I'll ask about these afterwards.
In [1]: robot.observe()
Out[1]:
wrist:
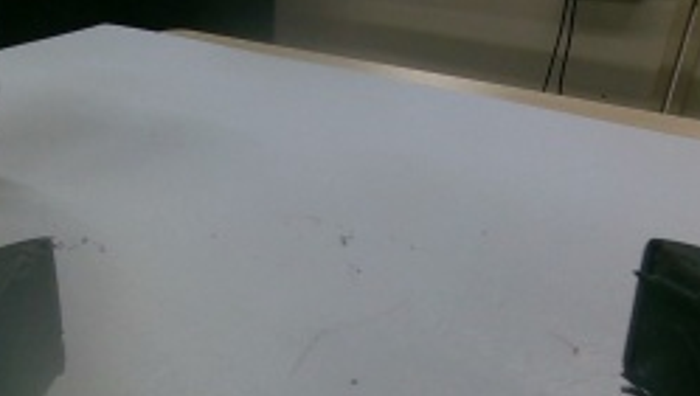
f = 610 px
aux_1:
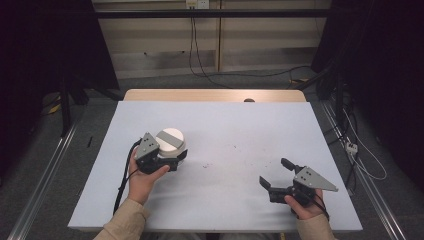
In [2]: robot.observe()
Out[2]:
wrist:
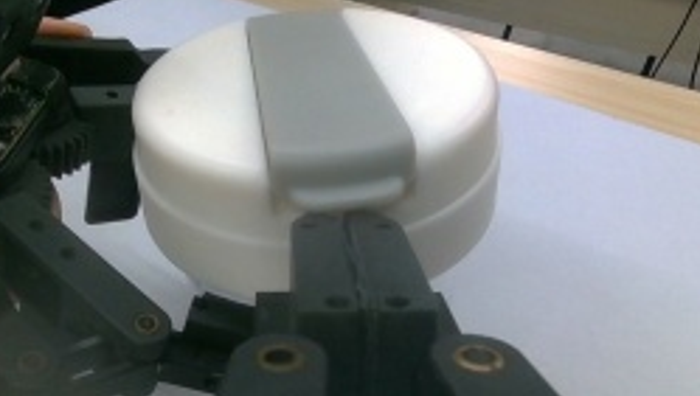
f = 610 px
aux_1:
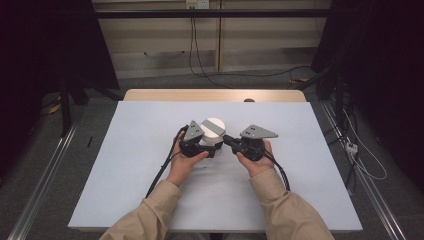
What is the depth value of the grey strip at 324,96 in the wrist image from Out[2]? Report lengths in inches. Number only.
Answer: 4.0
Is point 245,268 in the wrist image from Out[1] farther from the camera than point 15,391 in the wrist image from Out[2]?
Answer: Yes.
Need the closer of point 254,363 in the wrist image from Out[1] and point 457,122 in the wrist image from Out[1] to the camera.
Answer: point 254,363 in the wrist image from Out[1]
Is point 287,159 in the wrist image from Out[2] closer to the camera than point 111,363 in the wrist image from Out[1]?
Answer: Yes.
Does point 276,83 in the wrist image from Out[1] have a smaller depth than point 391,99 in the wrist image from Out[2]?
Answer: No.
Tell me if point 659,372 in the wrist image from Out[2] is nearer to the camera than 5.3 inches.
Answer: No.
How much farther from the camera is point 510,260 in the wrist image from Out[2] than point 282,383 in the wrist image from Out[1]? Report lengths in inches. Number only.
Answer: 2.3
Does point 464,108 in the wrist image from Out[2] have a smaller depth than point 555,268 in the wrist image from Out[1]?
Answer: Yes.
